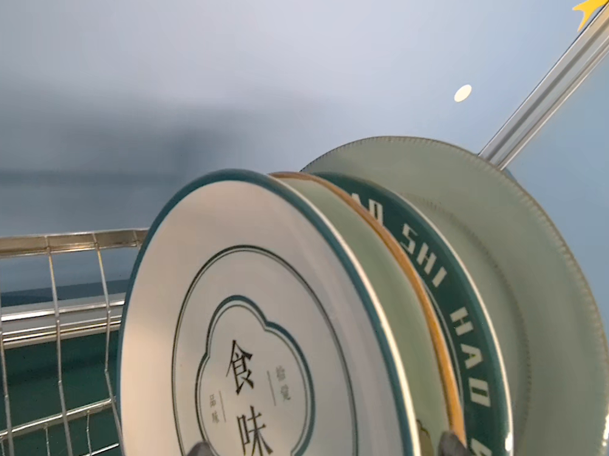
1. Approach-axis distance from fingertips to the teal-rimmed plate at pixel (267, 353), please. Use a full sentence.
Depth-wise, along the approach, the teal-rimmed plate at pixel (267, 353) lies in front of the fingers by 0.06 metres.
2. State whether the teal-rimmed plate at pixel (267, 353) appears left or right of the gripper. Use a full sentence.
To reach the teal-rimmed plate at pixel (267, 353), the hand has to go left.
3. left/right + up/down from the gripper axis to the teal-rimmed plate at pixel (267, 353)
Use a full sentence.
To line the gripper up with the teal-rimmed plate at pixel (267, 353) in its own frame, it should move 0.02 metres to the left and 0.03 metres down.
